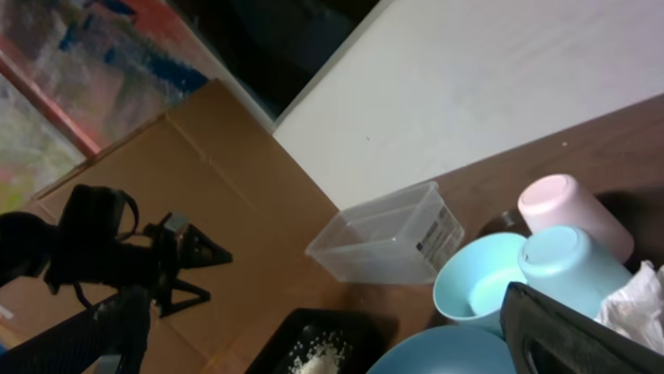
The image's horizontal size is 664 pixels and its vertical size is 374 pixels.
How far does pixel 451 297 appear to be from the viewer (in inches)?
15.88

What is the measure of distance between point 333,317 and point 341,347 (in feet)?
0.206

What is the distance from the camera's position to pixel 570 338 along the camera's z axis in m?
0.071

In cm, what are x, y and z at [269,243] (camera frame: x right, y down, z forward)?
(-19.2, 17.3, 106.0)

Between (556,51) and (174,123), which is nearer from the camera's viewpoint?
(556,51)

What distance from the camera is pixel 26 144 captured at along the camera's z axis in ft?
2.944

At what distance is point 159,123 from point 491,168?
0.899 metres

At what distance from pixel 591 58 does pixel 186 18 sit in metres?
1.079

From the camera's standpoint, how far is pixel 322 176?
112.7 centimetres

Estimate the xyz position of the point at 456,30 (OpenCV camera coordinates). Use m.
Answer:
(0.209, -0.262, 0.581)

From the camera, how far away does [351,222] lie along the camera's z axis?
2.544 feet

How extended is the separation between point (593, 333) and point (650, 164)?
0.447 meters

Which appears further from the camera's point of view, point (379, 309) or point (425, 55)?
point (425, 55)

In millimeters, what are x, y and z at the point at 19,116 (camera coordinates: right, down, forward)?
(-831, -188, 900)

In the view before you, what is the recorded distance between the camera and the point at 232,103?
3.743 feet

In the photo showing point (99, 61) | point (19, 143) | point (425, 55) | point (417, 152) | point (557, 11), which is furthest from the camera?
point (99, 61)

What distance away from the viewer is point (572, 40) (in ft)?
1.619

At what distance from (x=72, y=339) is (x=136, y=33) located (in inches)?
49.14

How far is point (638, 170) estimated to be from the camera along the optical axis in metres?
0.394

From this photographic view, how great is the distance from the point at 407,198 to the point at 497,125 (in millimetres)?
228

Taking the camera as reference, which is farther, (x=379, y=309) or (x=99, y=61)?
(x=99, y=61)

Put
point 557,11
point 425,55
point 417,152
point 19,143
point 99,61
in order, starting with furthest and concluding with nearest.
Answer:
point 99,61
point 19,143
point 417,152
point 425,55
point 557,11

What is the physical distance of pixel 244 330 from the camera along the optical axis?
94.7 centimetres
